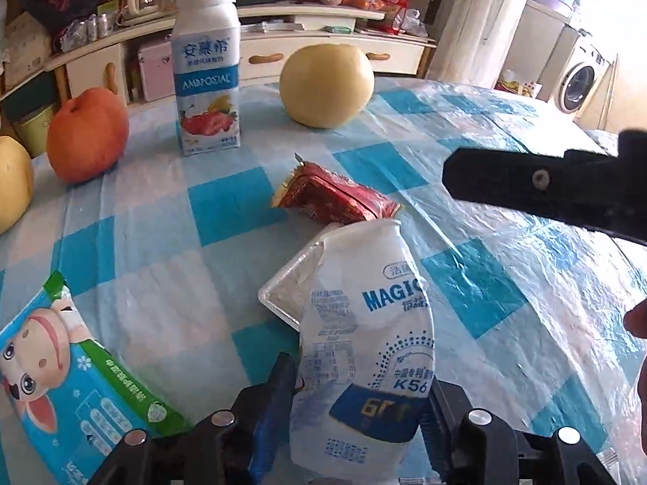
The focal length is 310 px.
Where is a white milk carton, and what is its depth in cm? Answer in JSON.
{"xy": [366, 373], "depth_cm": 9.1}
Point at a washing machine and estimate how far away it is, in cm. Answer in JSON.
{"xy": [576, 66], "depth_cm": 129.6}
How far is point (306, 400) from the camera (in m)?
0.097
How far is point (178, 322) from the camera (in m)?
0.133
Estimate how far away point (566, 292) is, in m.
0.193
